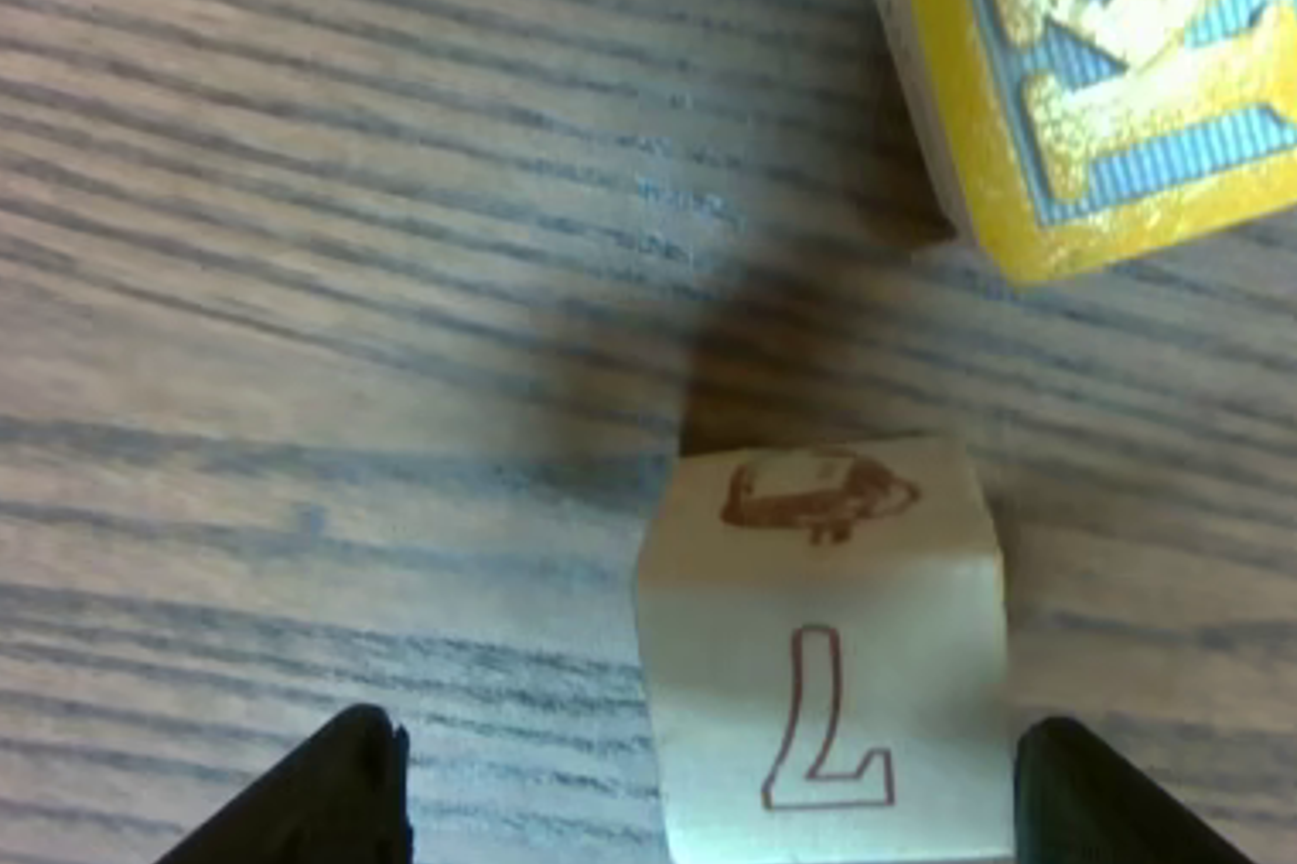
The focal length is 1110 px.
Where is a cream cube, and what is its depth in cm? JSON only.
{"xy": [820, 595], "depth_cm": 9.0}
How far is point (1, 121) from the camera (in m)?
0.115
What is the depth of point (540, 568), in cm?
12.4
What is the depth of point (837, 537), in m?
0.095
